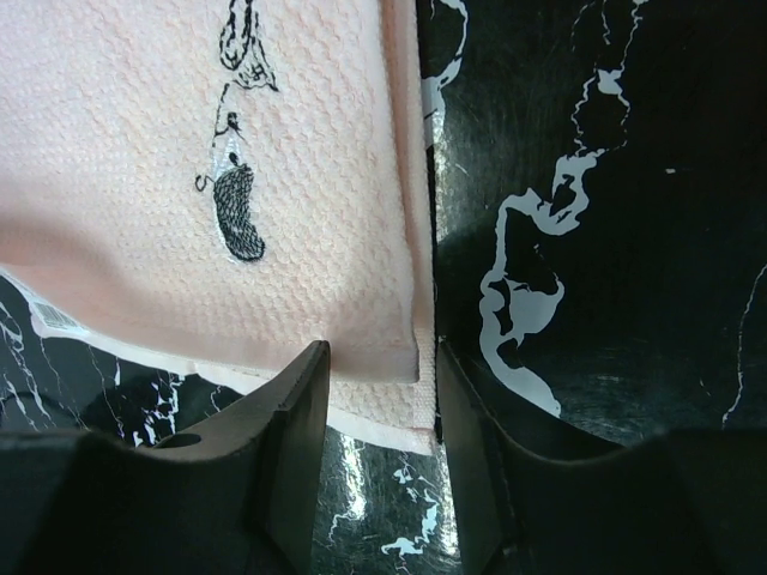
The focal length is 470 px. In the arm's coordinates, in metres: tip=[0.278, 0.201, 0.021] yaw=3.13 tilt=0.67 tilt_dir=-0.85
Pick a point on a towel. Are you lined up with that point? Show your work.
Towel: at (213, 197)
Going straight down, the gripper lands at: (389, 347)
Offset right in the image ≈ -0.065 m
Offset up in the image ≈ 0.045 m
Image right, in the arm's axes = (cos(yaw), sin(yaw)) = (cos(3.13), sin(3.13)) = (-1.000, 0.012)
Image up, in the arm's axes = (-sin(yaw), cos(yaw)) = (-0.012, -1.000)
Move = offset right * image right + offset up * image up = -0.065 * (-1.000, 0.012) + 0.045 * (-0.012, -1.000) = (0.064, -0.046) m
Target = tip + move = (0.278, 0.201) + (0.064, -0.046) = (0.342, 0.155) m
Length of the move = sqrt(0.064^2 + (-0.046)^2) = 0.079 m
Lined up (within 0.02 m)? 0.079 >= 0.02, so no
